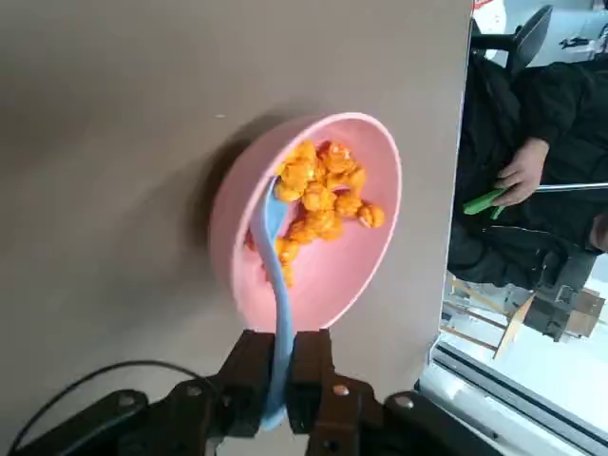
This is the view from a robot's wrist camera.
Tell me the distance from the viewpoint to the pink bowl at pixel (332, 270). Give it in millimeters. Just the number.
262
For the log: distance between pixel (420, 180) and the pink bowl at pixel (332, 270), in millimeters? Just the number.
204
Pixel (293, 294) or pixel (420, 180): which one is nearer the camera?
pixel (293, 294)
From the camera, how far is pixel (584, 391), in millimeters? Just the number.
3085
Is pixel (343, 363) nearer the camera than pixel (522, 67), or is it the reverse?
pixel (343, 363)
Range to pixel (407, 309), in millimeters? Just the number.
537
